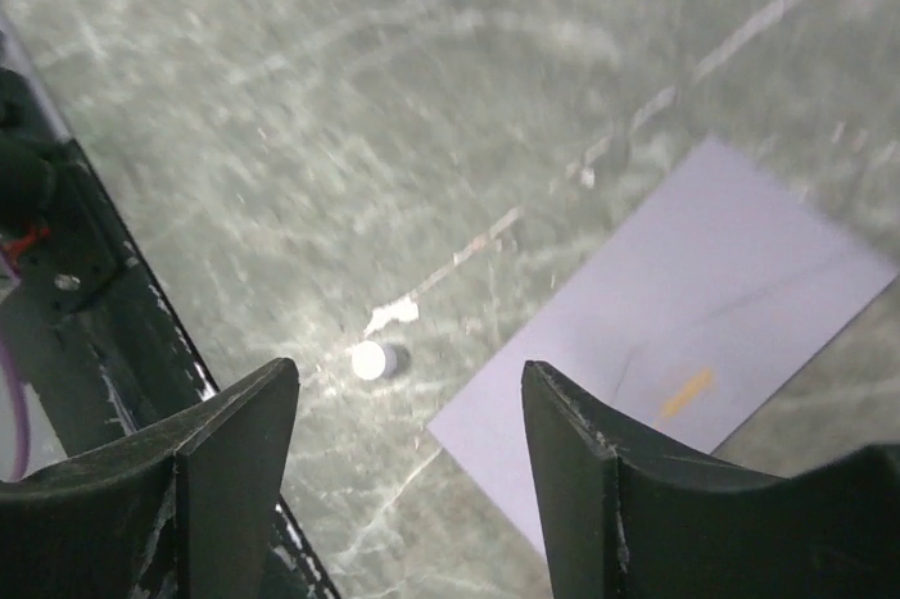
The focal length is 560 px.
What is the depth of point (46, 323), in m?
0.39
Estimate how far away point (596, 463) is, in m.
0.08
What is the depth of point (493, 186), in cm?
32.0
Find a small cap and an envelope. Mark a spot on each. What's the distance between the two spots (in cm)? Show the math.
Small cap: at (371, 355), depth ≈ 30.7 cm
Envelope: at (727, 281), depth ≈ 28.1 cm
Difference in the image plane ≈ 18.7 cm
Depth difference = 30.7 - 28.1 = 2.6 cm
Total distance = sqrt(difference in the image plane^2 + depth difference^2) = sqrt(18.7^2 + 2.6^2) = 18.9 cm
